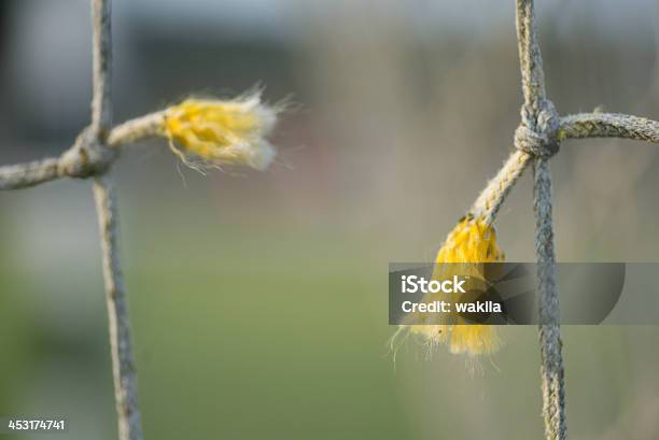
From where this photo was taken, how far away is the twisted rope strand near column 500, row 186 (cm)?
About 26.5 centimeters from the camera.
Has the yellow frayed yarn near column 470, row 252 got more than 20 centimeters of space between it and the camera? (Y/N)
Y.
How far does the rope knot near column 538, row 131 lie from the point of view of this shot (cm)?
Close to 26.8 centimeters.
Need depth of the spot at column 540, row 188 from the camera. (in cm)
Its depth is about 26.7 centimeters.
